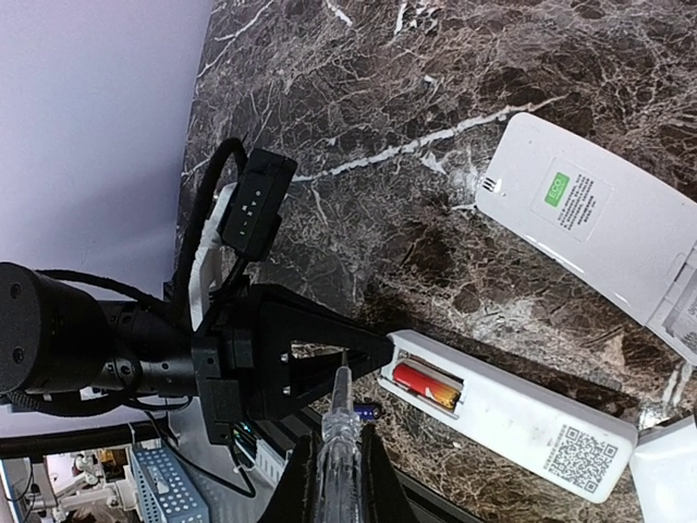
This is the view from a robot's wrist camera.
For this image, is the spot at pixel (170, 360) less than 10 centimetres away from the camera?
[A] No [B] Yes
[A] No
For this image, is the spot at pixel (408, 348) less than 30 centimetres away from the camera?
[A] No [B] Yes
[B] Yes
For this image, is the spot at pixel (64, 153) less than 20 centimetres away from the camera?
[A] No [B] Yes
[A] No
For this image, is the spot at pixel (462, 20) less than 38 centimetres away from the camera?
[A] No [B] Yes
[B] Yes
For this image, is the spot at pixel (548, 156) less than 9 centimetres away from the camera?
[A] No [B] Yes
[A] No
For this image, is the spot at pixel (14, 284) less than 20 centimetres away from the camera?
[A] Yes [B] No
[A] Yes
